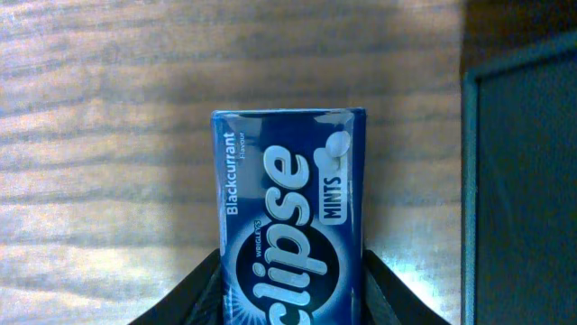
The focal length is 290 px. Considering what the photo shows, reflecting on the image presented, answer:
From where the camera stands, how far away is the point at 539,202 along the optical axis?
0.07 metres

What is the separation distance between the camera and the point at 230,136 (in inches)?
2.79

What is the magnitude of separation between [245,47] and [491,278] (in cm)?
10.2

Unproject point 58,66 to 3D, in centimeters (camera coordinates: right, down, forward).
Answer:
(-7.5, -3.1, 9.3)

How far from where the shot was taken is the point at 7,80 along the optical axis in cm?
9.5

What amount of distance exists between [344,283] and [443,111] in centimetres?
6.0

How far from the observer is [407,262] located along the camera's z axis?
0.10m

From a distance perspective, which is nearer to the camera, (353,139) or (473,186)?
(353,139)

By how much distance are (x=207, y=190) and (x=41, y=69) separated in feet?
0.22

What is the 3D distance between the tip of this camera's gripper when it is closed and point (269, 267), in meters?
0.02

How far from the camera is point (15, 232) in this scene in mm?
102

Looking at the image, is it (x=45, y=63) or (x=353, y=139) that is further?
(x=45, y=63)

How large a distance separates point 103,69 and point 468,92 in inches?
4.51

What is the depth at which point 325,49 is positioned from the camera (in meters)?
0.09

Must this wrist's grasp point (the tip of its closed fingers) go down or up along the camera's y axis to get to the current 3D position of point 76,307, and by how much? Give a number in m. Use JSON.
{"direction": "down", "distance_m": 0.019}

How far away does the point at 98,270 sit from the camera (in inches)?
4.03

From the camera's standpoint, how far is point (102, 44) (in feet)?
0.30

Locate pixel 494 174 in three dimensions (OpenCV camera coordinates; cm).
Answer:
(5.8, 0.3, 8.2)

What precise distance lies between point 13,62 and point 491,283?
0.17 metres

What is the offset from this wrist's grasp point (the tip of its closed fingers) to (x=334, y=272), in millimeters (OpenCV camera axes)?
(12, -6, -22)

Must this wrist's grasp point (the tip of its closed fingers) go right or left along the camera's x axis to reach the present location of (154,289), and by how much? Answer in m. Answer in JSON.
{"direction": "left", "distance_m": 0.047}

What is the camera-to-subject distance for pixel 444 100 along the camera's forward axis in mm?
90

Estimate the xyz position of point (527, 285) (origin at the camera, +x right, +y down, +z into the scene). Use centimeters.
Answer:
(6.0, 3.1, 7.3)

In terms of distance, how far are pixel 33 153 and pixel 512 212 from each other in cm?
14.7

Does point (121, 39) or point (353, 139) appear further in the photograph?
point (121, 39)
